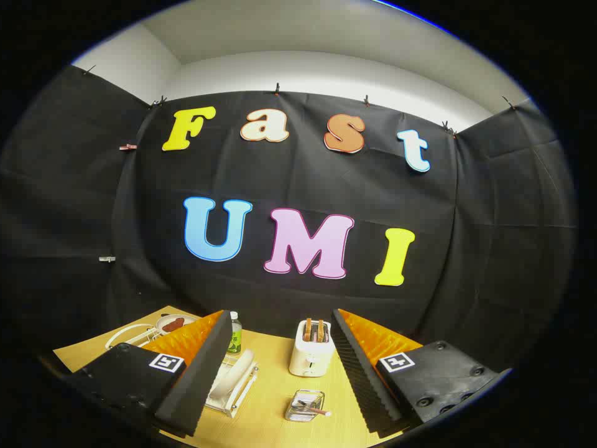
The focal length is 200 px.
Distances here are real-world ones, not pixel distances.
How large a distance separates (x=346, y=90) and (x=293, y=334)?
4.917 ft

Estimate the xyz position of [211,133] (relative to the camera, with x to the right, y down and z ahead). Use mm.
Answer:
(-432, -533, 870)

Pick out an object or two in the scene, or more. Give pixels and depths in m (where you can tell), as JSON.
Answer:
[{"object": "small wire basket", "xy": [305, 406]}, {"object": "green bottle", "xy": [235, 333]}, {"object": "white wire dish rack", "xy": [234, 391]}, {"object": "white toaster", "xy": [311, 354], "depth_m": 0.446}, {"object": "wooden table", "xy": [271, 401]}]

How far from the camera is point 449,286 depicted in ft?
2.502

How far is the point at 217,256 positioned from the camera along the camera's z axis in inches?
32.63

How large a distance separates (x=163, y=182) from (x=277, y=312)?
91.0cm

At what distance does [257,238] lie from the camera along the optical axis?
835 millimetres

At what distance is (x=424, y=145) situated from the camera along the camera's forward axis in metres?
0.861

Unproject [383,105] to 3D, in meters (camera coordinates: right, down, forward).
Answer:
(0.495, -0.778, 0.899)

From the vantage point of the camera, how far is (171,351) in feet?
0.219

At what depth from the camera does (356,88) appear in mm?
913

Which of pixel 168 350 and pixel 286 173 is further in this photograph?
pixel 286 173

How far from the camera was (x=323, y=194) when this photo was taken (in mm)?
848

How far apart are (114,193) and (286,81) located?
124.4 centimetres

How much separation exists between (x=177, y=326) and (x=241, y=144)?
95.4cm

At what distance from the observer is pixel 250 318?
80.9 cm

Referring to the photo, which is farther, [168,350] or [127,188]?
[127,188]

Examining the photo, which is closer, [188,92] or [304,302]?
[304,302]
